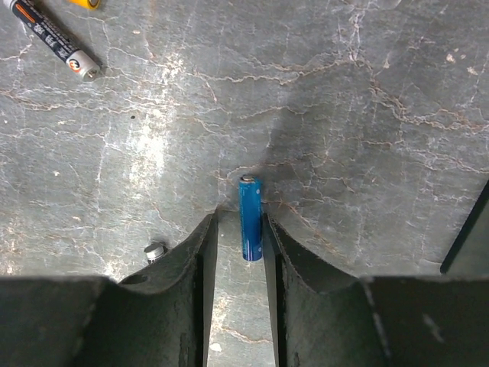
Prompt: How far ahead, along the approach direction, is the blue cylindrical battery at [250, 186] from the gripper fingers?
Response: 0.7 centimeters

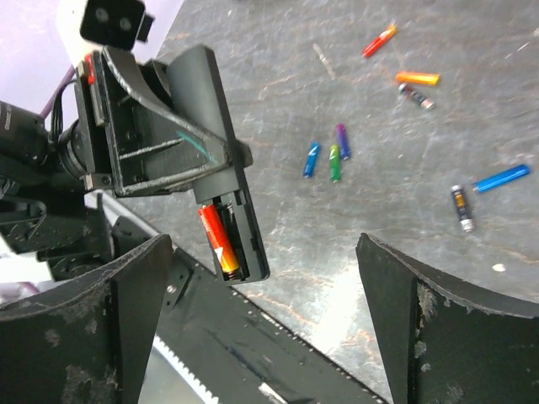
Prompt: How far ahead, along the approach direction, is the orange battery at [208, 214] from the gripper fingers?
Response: 4.1 centimeters

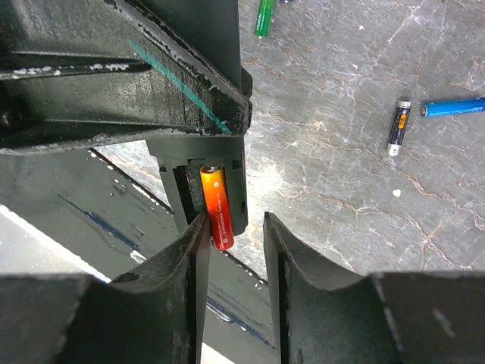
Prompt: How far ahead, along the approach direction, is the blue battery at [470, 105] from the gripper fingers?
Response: 9.6 centimeters

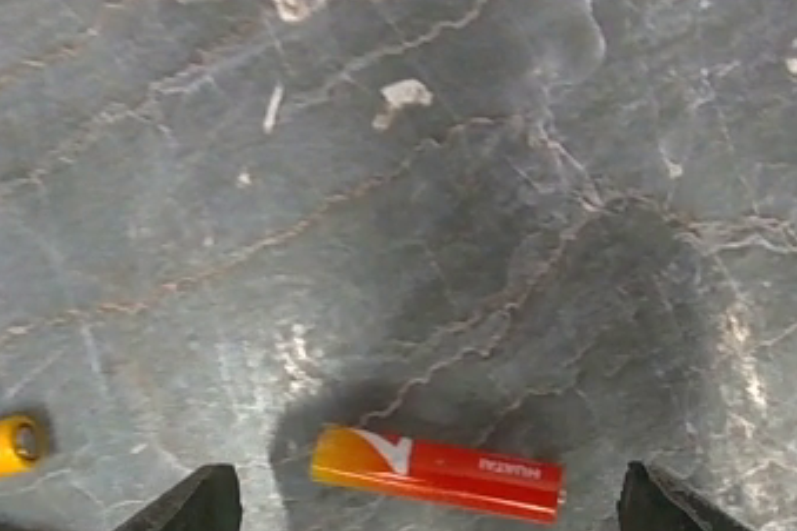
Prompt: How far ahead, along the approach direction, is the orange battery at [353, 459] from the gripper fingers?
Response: 0.9 centimeters

